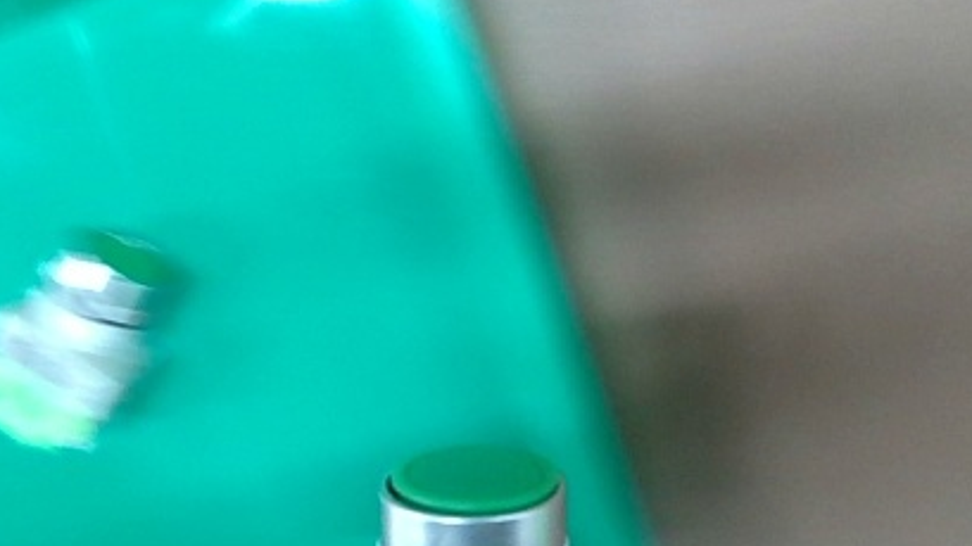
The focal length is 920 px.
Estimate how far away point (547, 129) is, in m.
0.249
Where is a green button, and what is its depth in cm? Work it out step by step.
Location: (457, 480)
Endpoints: (390, 481), (559, 481)
Size in pixels = 559 - 390 = 169 px
Actual size ≈ 2.6 cm
Distance from the camera = focal length × actual size / size in pixels = 920 × 2.6 / 169 = 14.2 cm
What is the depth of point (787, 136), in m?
0.244
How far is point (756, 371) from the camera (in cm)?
27.2
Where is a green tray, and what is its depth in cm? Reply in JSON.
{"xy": [191, 41], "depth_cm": 24.9}
